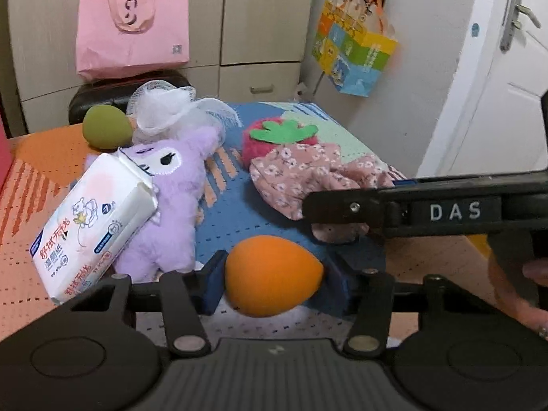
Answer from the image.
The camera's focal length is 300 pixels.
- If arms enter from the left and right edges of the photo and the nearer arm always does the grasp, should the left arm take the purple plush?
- yes
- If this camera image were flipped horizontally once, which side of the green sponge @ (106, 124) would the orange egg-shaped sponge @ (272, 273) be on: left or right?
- left
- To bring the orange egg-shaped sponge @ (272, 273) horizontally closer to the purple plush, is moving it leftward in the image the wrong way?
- no
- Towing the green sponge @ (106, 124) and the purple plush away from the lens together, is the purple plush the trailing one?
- yes
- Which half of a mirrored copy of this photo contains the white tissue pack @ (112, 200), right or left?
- right
